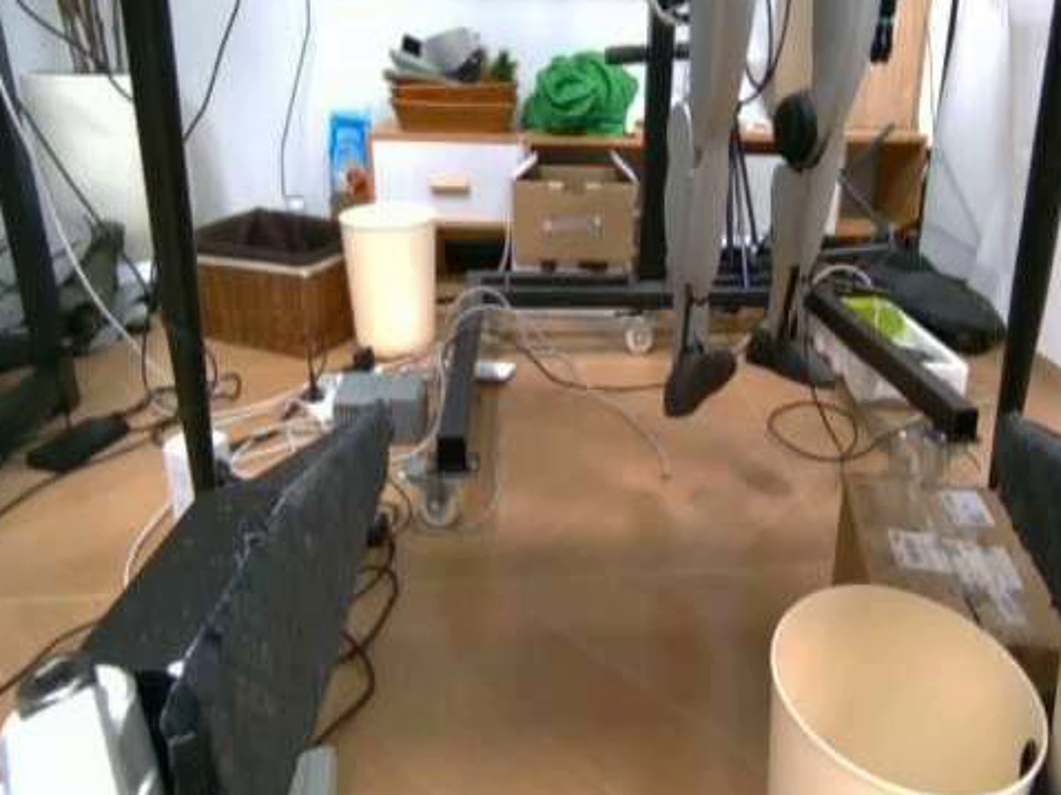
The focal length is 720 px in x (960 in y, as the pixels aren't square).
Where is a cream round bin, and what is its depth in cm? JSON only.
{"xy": [904, 736], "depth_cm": 71.8}
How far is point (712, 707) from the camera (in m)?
0.959
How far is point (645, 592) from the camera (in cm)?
114.0
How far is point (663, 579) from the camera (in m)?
1.170
